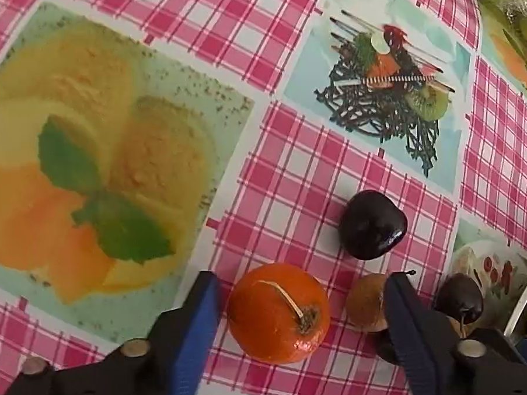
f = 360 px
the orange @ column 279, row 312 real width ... 36 millimeters
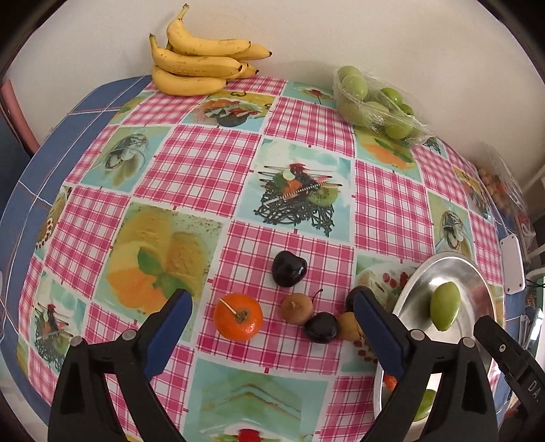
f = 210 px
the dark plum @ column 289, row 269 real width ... 28 millimeters
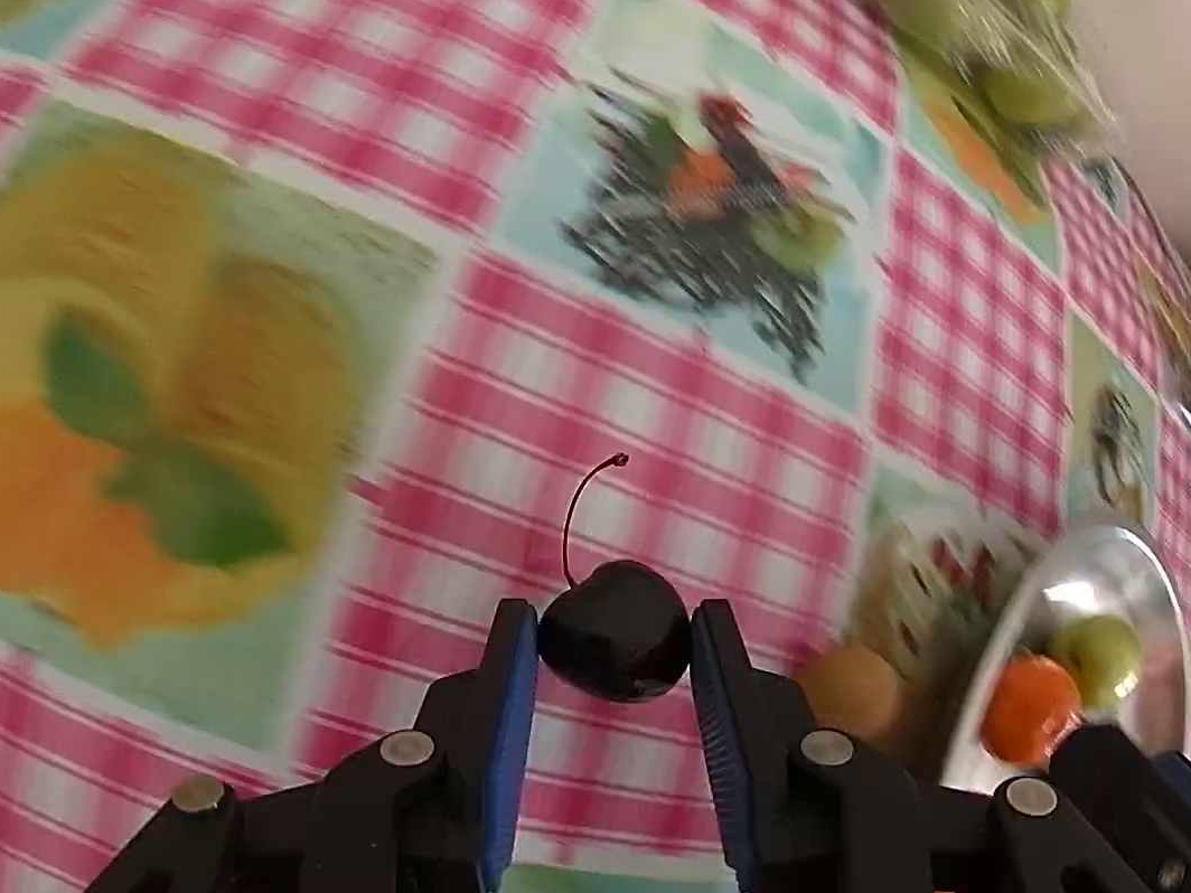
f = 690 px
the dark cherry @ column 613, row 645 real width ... 27 millimeters
